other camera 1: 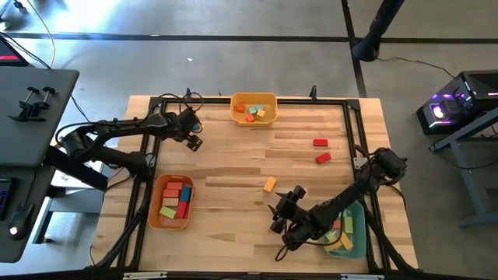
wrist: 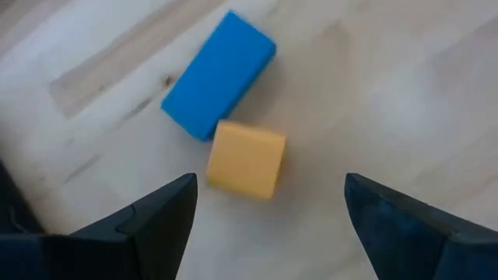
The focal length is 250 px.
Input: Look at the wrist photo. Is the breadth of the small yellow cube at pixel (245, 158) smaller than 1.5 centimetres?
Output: No.
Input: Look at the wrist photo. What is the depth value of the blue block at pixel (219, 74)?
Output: About 12.0 centimetres.
